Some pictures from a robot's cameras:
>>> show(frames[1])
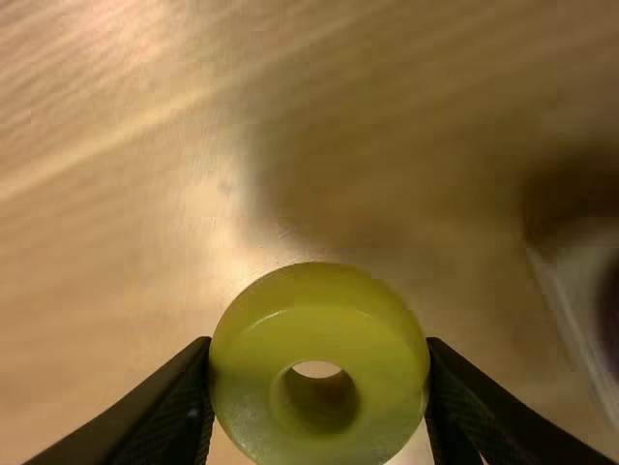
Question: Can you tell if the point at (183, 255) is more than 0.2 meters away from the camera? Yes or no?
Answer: No.

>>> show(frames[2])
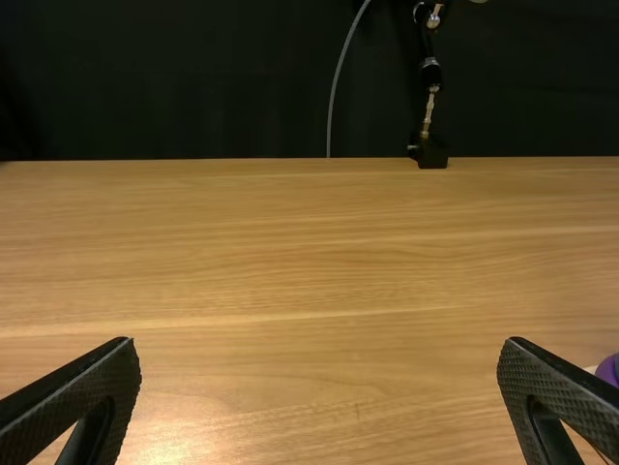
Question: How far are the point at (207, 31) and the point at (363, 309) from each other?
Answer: About 0.477 meters.

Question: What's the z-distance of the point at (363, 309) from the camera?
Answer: About 0.326 meters.

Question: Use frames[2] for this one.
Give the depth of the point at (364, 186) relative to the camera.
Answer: About 0.531 meters.

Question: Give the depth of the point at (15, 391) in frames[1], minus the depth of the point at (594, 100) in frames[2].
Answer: -0.535 meters.

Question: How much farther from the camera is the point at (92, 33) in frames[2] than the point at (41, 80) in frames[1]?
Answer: 0.425 meters.

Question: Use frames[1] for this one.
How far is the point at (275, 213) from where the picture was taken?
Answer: About 0.134 meters.

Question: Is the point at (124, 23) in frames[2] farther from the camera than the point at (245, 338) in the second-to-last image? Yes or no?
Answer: Yes.

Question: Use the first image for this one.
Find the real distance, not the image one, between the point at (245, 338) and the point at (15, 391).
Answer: About 0.158 meters.

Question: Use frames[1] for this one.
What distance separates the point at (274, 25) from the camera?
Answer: About 0.112 meters.

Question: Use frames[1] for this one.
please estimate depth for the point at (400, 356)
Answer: About 0.072 meters.

